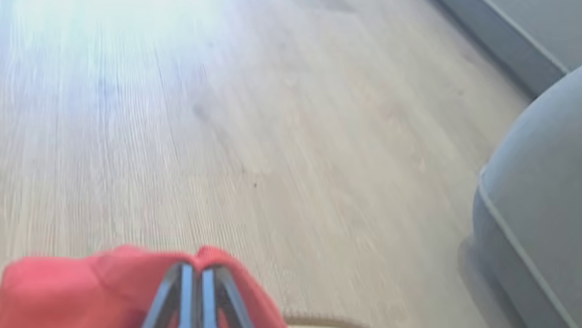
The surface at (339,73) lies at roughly 111.1 cm from the camera.
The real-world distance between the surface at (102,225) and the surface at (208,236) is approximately 14.8 cm.
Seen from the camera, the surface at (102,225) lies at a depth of 63.8 cm.
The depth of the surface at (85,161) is 71.8 cm.
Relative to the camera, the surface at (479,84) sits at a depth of 124.3 cm.
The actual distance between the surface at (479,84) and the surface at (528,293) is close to 71.3 cm.
